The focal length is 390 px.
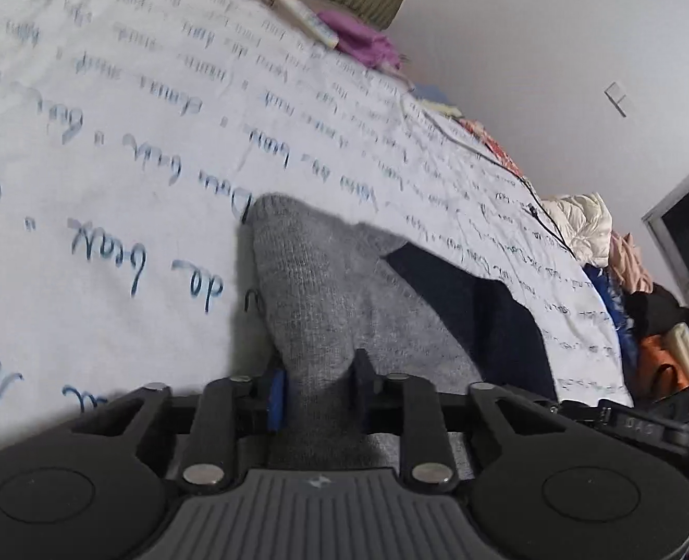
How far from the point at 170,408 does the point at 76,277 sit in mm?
63

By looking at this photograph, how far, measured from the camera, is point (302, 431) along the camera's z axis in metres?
0.112

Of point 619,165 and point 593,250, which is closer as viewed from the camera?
point 593,250

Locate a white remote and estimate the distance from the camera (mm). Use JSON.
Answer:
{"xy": [310, 18], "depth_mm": 690}

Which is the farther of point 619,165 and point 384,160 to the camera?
point 619,165

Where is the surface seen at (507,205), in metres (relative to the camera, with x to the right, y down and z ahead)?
(0.259, -0.115, 0.570)

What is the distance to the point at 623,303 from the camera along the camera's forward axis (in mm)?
819

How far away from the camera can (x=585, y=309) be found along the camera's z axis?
543 millimetres

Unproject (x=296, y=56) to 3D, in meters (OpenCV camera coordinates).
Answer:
(-0.051, -0.253, 0.386)

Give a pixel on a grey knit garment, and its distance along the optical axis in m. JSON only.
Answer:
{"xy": [323, 295], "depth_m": 0.145}

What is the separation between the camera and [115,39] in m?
0.195

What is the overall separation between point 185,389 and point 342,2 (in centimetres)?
169.6

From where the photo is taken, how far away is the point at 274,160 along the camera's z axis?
0.232m

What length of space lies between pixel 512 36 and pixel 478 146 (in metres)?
1.405

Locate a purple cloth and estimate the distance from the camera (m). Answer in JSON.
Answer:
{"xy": [365, 41], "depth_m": 0.777}

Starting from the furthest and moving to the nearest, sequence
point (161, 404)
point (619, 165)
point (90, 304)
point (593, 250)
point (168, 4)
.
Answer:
point (619, 165) > point (593, 250) > point (168, 4) > point (90, 304) > point (161, 404)

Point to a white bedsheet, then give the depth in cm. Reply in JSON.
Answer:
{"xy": [62, 138], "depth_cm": 12.9}

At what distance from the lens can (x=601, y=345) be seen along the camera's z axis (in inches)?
19.97

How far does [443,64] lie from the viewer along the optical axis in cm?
175.6

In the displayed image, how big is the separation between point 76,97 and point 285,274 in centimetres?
14.5

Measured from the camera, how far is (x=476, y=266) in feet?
1.201
